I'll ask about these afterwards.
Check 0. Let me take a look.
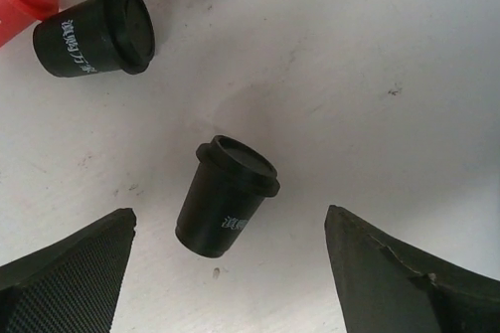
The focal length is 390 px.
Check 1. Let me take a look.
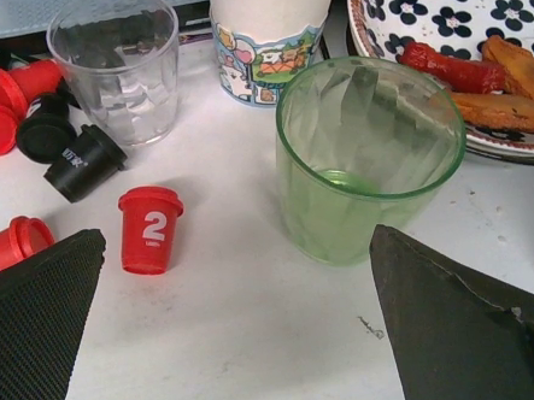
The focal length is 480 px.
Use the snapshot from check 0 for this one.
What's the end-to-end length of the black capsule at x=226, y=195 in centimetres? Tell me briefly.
Maybe 4.9 centimeters.
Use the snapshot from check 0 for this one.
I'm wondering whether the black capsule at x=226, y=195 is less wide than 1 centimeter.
no
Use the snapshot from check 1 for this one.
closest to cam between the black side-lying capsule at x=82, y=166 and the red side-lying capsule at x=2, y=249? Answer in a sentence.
The red side-lying capsule is nearer.
